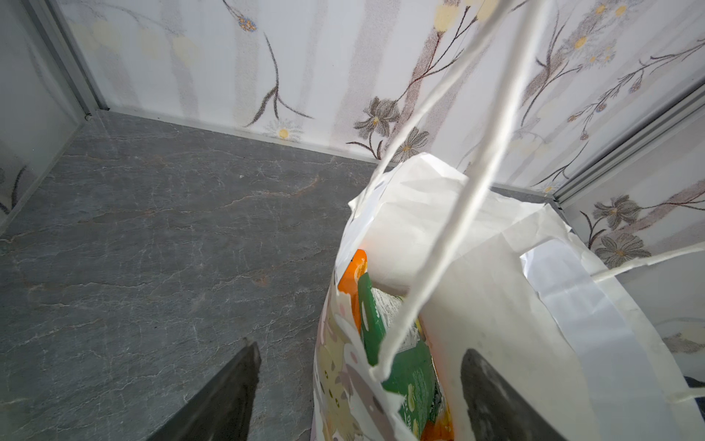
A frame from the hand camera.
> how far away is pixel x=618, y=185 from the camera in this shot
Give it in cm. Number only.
69.4
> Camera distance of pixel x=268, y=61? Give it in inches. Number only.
16.6
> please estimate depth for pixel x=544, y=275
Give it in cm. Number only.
19.5
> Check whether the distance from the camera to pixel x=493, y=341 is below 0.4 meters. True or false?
True.
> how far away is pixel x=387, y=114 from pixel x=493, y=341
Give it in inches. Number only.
17.2
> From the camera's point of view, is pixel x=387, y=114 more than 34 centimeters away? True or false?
True.
